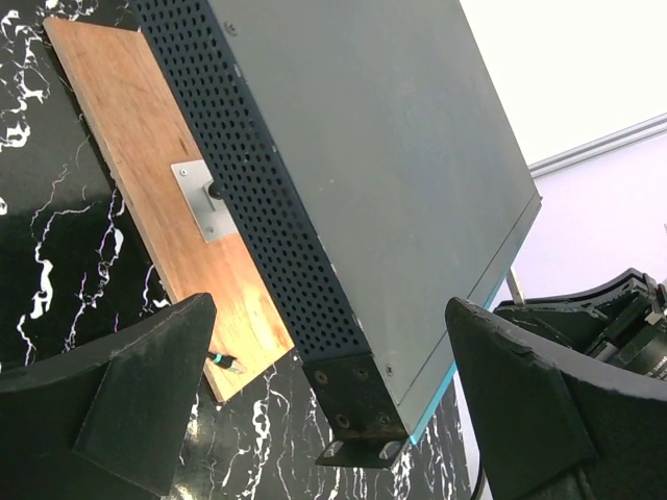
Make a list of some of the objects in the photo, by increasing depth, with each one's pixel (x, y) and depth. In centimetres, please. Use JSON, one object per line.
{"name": "wooden board", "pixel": [126, 102], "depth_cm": 45.1}
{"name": "silver metal plate", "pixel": [212, 216], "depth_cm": 49.8}

